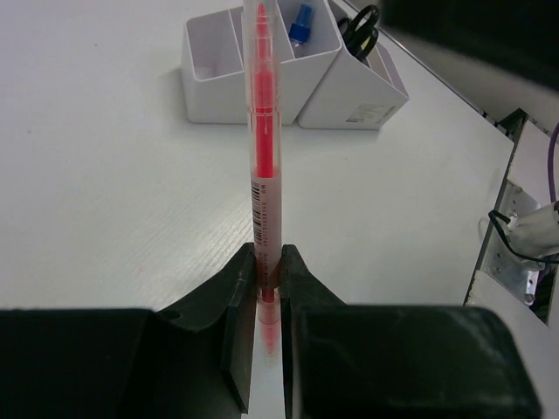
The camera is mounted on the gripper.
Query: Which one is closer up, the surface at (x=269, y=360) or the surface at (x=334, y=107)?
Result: surface at (x=269, y=360)
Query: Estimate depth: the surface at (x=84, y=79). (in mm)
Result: 385
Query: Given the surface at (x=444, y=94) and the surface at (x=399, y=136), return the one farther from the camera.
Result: surface at (x=444, y=94)
